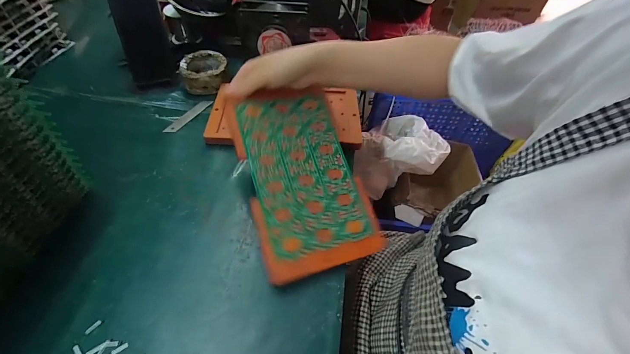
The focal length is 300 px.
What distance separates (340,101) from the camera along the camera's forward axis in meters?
0.524

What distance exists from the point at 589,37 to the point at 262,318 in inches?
14.17

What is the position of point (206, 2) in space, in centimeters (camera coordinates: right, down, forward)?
(-20.9, -33.5, 57.5)

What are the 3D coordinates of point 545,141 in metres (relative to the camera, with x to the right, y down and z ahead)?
(0.173, -0.027, 0.236)

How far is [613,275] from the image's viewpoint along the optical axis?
0.177 metres

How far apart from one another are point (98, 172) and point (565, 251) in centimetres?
50.1

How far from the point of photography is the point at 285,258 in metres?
0.319

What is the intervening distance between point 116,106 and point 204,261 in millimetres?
327

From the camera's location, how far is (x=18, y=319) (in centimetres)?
28.5

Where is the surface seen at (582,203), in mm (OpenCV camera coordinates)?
(168, 17, 198)

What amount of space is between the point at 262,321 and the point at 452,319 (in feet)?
0.583

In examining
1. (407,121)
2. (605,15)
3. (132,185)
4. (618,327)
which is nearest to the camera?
(618,327)

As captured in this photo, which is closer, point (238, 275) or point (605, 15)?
point (605, 15)

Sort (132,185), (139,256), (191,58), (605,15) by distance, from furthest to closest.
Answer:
(191,58), (132,185), (139,256), (605,15)

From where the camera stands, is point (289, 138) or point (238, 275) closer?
point (238, 275)

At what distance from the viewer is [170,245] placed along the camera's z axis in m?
0.349

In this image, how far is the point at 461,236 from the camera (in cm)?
25.4

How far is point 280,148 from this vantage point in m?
0.365

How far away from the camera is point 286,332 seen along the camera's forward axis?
11.75 inches

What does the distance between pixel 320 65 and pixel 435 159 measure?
0.588m

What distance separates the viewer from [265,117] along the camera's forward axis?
374 mm

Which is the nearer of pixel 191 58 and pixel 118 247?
pixel 118 247

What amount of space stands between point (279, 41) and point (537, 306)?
0.494 meters
